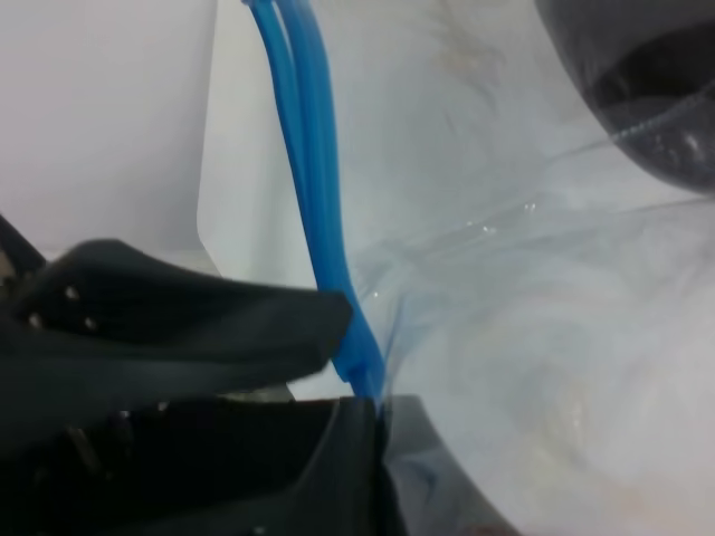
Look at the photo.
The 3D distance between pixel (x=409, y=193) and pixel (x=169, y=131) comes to fifty-six centimetres.
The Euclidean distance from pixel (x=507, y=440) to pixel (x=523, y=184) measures thirteen centimetres.
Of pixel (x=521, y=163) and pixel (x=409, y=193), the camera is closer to pixel (x=521, y=163).
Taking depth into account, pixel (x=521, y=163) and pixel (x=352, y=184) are seventeen centimetres apart.
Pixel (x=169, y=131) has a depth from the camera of eighty-nine centimetres.
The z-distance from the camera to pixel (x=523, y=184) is thirty-three centimetres.
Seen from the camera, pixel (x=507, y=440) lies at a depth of thirty-five centimetres.
